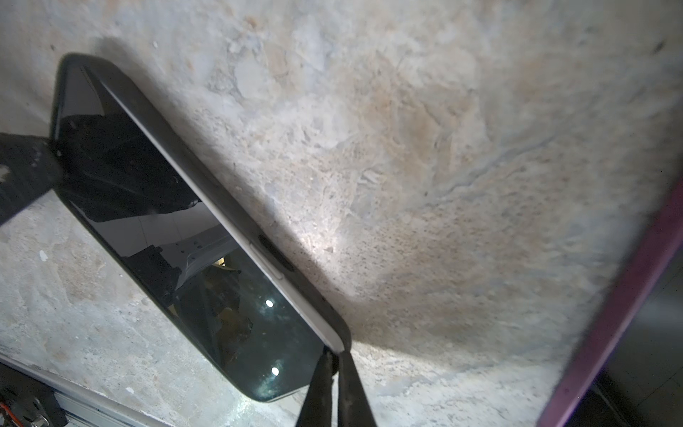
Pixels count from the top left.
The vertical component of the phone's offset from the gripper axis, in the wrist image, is 56 mm up.
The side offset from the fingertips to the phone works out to 81 mm left.
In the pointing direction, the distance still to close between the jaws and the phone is 40 mm.
